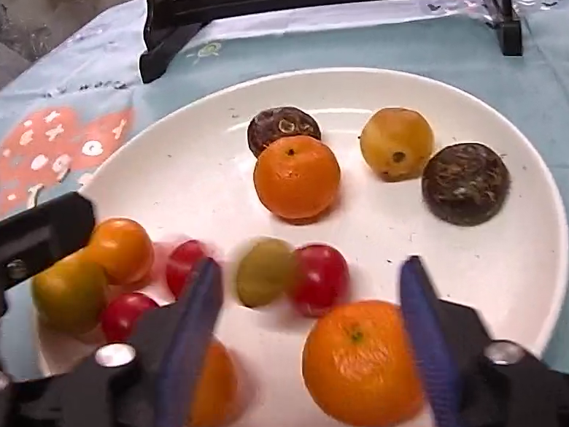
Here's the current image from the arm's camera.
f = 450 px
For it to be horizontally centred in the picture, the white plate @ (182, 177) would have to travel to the right.
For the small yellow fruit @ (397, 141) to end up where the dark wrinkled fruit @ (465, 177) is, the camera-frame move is 3 centimetres to the right, 2 centimetres down and 3 centimetres back.
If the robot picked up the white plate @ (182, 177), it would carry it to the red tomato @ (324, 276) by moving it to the right in the frame.
